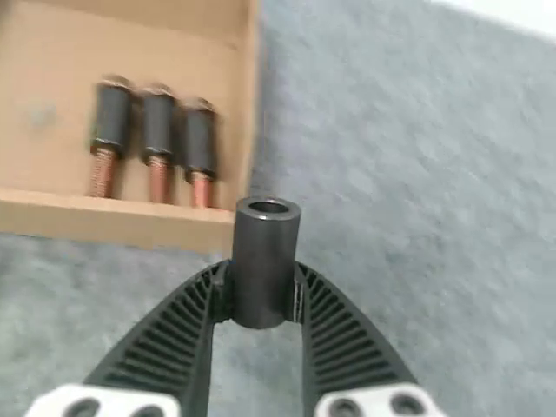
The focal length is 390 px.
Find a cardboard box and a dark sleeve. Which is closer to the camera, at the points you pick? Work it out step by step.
Cardboard box: at (131, 221), depth ≈ 16.7 cm
Dark sleeve: at (262, 255), depth ≈ 11.1 cm
Depths: 11.1 < 16.7
Closer: dark sleeve
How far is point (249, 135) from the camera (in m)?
0.183
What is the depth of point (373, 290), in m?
0.207
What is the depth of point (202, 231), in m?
0.175
